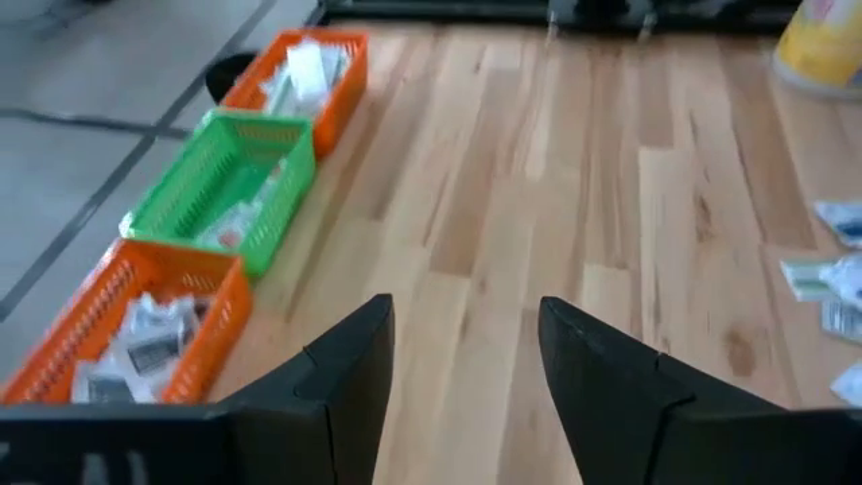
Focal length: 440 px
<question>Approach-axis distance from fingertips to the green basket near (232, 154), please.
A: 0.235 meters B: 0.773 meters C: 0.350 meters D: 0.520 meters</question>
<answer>C</answer>
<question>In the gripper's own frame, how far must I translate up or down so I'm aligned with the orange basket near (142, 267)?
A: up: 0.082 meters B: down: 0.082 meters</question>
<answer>B</answer>
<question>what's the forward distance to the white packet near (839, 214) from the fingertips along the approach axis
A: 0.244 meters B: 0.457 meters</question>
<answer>A</answer>
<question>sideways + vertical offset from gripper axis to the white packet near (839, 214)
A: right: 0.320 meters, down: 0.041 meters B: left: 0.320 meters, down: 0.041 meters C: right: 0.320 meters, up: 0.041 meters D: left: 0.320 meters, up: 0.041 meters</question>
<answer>A</answer>
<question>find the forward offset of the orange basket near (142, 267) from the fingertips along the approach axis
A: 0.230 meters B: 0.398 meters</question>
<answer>A</answer>
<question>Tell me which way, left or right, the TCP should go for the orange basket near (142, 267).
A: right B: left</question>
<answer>B</answer>
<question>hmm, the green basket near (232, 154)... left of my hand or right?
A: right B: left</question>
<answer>B</answer>
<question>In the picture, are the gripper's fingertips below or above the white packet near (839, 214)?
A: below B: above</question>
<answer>A</answer>
